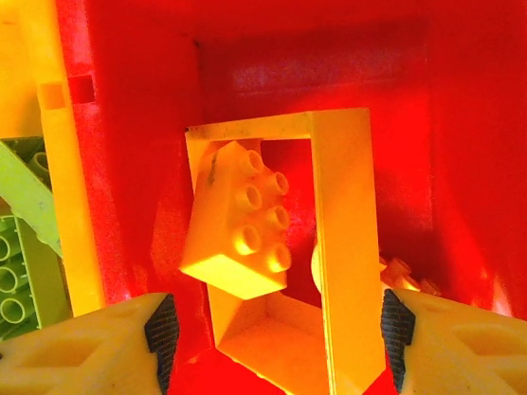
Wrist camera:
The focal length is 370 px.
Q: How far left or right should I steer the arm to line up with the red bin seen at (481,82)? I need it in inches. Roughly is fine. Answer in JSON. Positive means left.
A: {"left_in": -2}
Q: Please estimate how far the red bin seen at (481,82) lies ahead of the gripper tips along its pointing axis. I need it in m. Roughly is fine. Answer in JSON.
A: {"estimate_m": 0.04}
